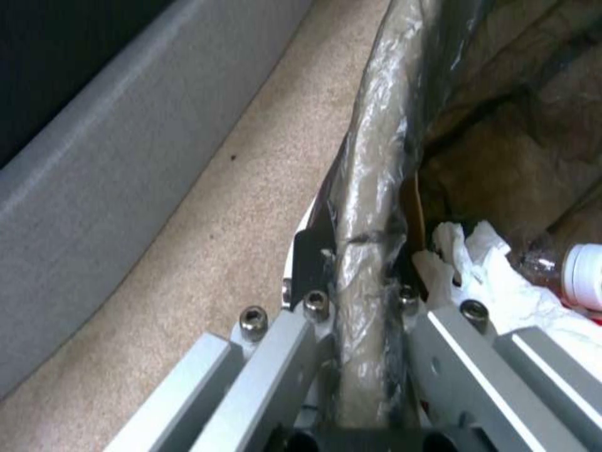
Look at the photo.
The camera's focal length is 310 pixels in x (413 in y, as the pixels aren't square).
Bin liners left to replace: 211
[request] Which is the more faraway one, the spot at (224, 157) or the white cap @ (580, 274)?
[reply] The spot at (224, 157).
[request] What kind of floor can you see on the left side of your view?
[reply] It looks like a beige, speckled carpet.
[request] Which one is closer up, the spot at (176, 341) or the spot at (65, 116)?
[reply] The spot at (65, 116).
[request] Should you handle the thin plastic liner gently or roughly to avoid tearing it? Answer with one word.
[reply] Gently
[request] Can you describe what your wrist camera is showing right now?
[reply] My metal gripper fingers are on either side of the rim of a bin lined with a thin plastic bag. Inside the bin on the right are crumpled white tissues and a clear bottle with a white cap. To the left there is beige carpet and a grey padded-looking surface.
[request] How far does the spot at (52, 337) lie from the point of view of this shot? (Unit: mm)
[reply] 406 millimeters.
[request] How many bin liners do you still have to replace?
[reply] I still have 211 bin liners to replace.
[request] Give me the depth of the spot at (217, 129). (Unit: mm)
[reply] 495 millimeters.
